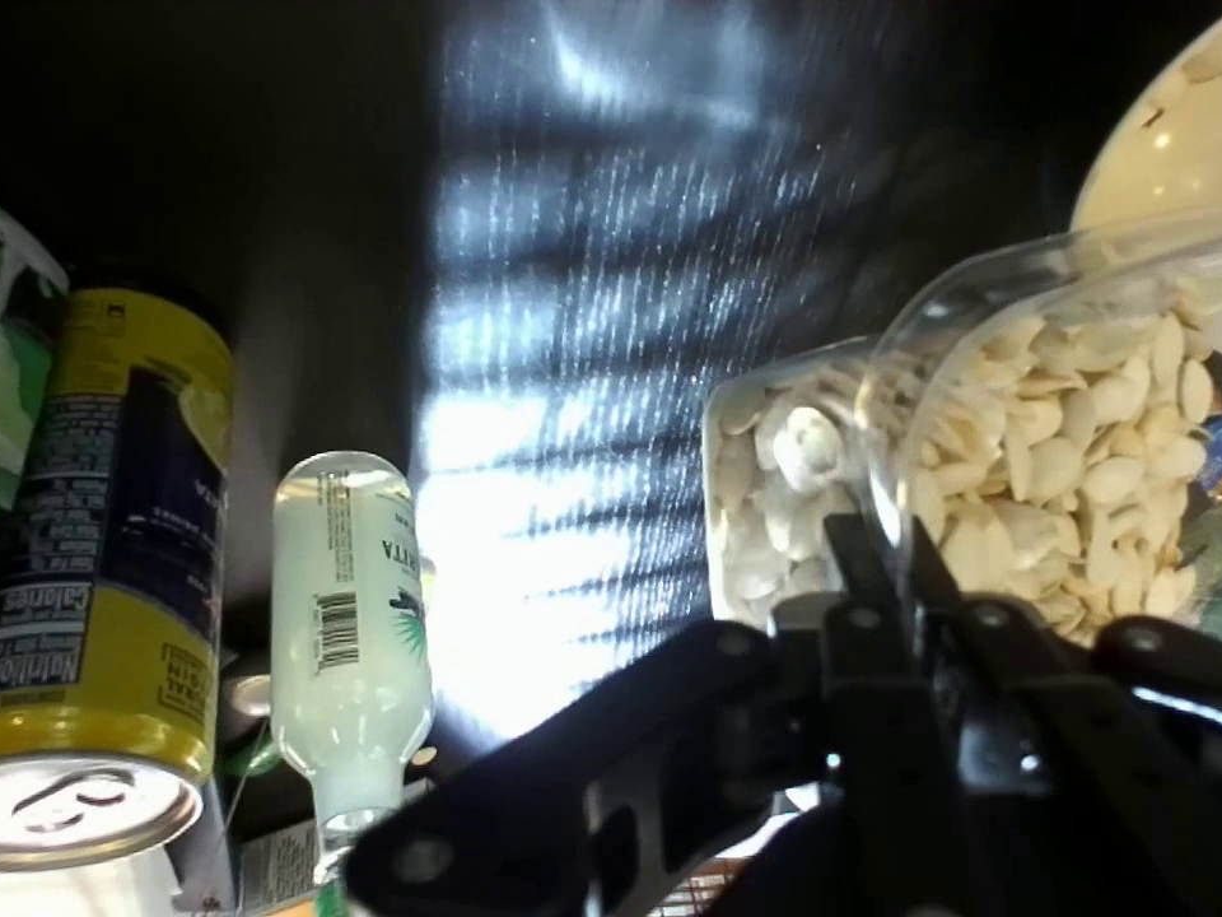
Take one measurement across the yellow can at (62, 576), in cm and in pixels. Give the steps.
True span ~ 15.1 cm
Opposite edges: (43, 867), (83, 286)
Span in pixels = sqrt((83 - 43)**2 + (867 - 286)**2) = 582 px
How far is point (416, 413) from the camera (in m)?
0.34
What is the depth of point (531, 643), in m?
0.48
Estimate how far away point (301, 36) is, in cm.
23.5
